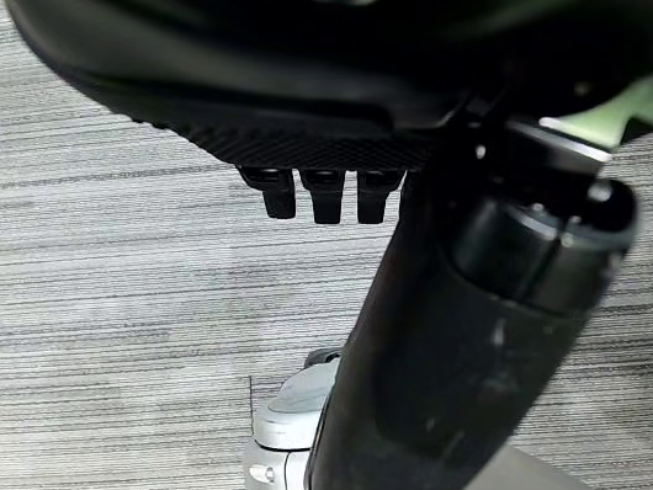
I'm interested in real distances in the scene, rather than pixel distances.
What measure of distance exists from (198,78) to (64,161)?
748 mm

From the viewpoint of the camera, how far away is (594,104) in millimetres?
48

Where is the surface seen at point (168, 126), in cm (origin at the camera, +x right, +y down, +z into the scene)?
(-2.9, -2.2, 7.2)

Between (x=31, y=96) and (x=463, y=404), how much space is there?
869 mm

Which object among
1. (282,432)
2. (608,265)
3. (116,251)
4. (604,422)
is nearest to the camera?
(608,265)

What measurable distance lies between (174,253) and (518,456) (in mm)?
580

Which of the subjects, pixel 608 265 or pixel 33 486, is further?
pixel 33 486

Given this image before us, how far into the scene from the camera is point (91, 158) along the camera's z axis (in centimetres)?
66.1

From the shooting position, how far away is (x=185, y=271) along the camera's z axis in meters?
0.61

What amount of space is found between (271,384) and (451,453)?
53.5cm

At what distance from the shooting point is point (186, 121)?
0.215 feet

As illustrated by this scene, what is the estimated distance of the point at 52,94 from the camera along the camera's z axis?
0.69m

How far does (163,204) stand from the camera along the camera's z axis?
63.1 cm

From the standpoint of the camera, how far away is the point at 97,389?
0.60 metres

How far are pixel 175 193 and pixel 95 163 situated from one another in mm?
148

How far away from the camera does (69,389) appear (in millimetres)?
605

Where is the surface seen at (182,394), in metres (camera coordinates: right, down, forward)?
(-0.220, 0.230, 0.579)

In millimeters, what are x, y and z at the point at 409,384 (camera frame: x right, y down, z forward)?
(15, 25, 64)

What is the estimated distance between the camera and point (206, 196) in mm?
623

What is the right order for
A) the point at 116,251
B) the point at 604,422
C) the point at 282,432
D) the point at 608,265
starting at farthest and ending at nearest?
the point at 116,251, the point at 604,422, the point at 282,432, the point at 608,265

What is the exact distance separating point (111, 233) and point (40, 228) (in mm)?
123

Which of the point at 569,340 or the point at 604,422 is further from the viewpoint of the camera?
the point at 604,422

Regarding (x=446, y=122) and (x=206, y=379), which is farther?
(x=206, y=379)
